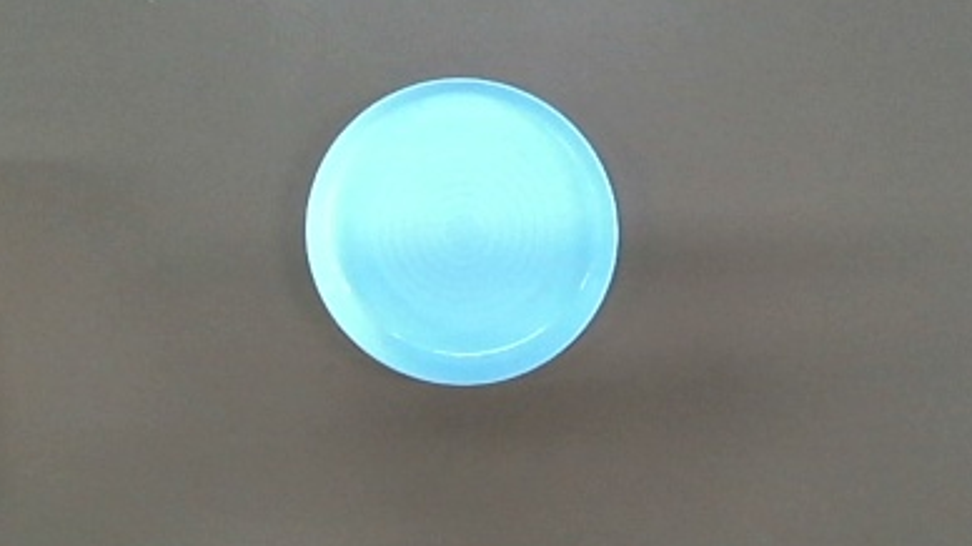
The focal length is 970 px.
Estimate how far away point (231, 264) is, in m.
0.599
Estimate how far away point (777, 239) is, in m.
0.595
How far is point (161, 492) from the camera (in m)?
0.628
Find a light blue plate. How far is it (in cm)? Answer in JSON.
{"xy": [464, 209], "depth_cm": 58.7}
